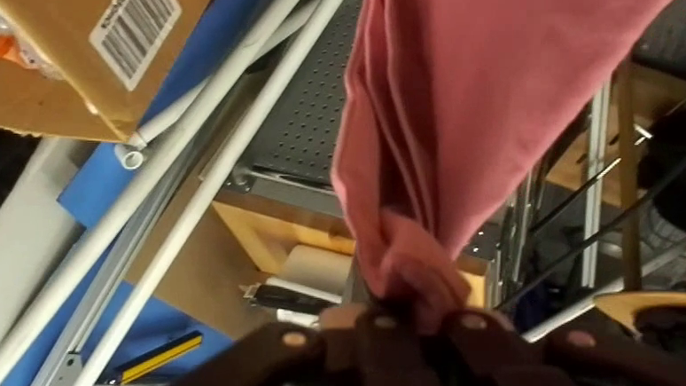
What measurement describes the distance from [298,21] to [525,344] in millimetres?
1171

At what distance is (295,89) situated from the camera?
1.282 meters

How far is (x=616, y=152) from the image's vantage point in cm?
188.4

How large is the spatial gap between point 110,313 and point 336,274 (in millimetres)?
527

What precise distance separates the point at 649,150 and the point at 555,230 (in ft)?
1.994

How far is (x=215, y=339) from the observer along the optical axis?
1.779 m

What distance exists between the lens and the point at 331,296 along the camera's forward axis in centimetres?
117.5

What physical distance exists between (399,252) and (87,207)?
124.7 centimetres

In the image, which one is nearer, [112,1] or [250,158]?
[112,1]

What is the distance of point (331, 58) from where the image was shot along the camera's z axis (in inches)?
50.79

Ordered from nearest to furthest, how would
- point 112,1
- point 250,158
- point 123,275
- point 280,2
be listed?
point 112,1 → point 280,2 → point 250,158 → point 123,275

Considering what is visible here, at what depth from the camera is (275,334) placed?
0.388 feet

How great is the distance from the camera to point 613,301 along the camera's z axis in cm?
135.1

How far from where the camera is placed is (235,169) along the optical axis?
1238 mm

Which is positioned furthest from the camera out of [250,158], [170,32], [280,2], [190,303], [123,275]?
[190,303]

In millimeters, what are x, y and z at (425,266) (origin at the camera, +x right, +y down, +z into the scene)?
(17, 15, 138)

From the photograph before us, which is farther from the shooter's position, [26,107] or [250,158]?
[250,158]

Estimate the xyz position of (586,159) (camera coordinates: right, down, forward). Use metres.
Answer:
(0.705, -0.098, 1.993)

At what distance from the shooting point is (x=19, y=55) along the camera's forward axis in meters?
0.509

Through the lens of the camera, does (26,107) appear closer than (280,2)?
Yes

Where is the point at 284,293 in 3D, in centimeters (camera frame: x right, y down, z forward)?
(-11.0, 18.8, 121.0)

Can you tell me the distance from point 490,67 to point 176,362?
1.752 meters

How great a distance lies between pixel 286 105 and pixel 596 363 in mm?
1175
